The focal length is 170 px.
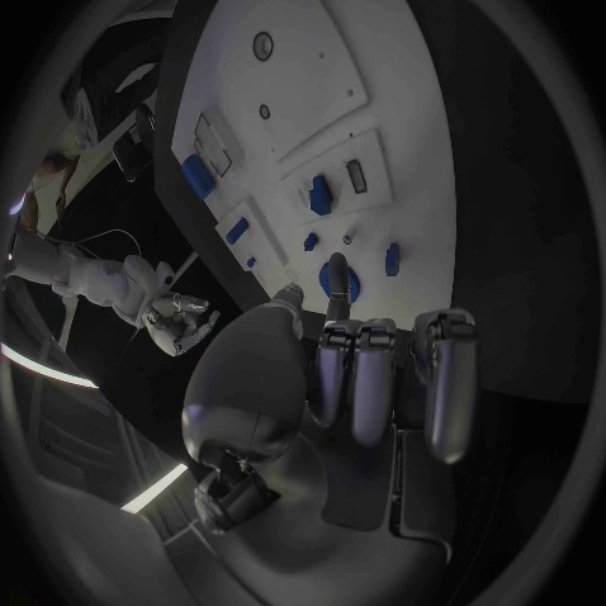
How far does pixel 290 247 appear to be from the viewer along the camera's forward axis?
0.242 m

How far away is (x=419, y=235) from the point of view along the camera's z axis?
12.9cm

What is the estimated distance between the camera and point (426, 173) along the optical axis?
0.095m

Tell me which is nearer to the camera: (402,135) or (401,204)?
(402,135)

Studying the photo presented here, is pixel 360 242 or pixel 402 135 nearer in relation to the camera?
pixel 402 135

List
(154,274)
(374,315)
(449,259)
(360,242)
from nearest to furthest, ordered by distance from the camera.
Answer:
1. (449,259)
2. (360,242)
3. (374,315)
4. (154,274)

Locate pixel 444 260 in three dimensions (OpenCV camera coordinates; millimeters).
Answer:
(130, -32, 126)

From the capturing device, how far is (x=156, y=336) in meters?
0.282

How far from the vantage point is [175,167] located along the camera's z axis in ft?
0.922

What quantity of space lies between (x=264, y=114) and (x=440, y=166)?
15.3 centimetres

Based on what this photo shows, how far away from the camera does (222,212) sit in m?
0.277

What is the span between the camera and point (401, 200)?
12.1cm

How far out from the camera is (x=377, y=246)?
164 millimetres

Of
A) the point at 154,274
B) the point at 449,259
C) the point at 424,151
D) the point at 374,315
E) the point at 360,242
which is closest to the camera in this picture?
the point at 424,151

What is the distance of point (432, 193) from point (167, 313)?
438 millimetres

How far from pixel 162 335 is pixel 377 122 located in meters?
0.422

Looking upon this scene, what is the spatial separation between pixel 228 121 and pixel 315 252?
0.568 ft

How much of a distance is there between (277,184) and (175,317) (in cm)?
31.0

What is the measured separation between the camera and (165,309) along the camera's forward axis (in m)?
0.291

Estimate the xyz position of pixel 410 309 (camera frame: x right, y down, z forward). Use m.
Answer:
(0.130, 0.007, 0.186)

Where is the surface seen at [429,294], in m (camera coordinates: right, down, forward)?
(0.136, -0.007, 0.157)

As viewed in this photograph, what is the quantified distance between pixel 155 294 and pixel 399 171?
0.432 m

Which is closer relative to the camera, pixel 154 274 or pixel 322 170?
pixel 322 170
